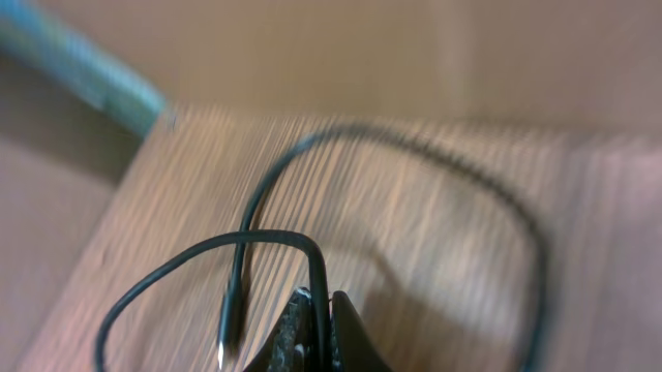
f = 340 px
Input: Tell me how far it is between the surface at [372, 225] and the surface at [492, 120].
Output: 64 mm
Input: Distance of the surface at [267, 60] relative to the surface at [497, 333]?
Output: 137 mm
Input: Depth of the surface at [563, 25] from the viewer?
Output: 85 mm
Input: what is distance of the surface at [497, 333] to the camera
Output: 108 mm
